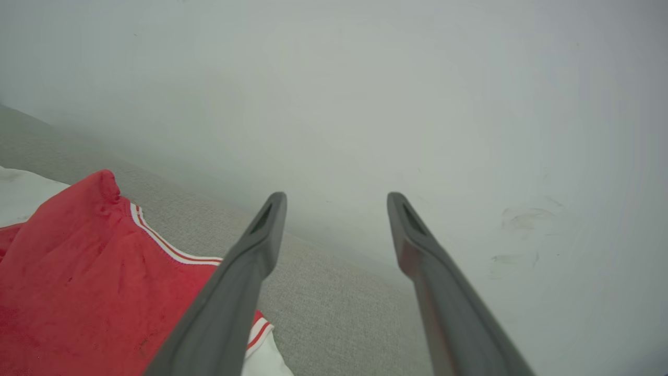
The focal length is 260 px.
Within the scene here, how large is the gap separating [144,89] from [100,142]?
21.9 centimetres

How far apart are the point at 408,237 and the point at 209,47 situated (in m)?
0.533

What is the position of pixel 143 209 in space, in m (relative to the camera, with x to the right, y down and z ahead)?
(-0.241, 0.032, 0.318)

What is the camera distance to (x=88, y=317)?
0.638ft

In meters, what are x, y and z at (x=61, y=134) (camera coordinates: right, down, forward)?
(-0.449, -0.083, 0.400)

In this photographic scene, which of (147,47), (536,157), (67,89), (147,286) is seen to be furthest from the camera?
(67,89)

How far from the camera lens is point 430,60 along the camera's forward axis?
396 mm

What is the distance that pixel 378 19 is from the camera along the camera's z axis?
39.1cm

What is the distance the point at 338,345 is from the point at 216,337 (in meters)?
0.239

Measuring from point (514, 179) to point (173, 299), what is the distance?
20.51 inches

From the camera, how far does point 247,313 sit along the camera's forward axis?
70 mm

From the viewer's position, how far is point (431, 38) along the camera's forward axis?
15.17 inches

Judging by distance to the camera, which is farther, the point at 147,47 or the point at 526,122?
the point at 147,47

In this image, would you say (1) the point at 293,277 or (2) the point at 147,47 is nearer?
(1) the point at 293,277

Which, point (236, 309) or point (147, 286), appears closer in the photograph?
point (236, 309)

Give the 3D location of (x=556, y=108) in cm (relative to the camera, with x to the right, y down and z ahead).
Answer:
(34.8, -11.9, 38.1)

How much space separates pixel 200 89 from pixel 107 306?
1.383ft

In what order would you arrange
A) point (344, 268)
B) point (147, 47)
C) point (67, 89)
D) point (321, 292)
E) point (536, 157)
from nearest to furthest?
point (321, 292) < point (344, 268) < point (536, 157) < point (147, 47) < point (67, 89)

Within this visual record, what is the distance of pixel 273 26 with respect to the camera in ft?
1.403

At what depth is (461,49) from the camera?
0.382m

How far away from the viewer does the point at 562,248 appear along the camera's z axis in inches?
18.16

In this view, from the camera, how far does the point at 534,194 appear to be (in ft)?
1.434

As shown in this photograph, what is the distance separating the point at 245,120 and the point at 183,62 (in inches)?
6.30
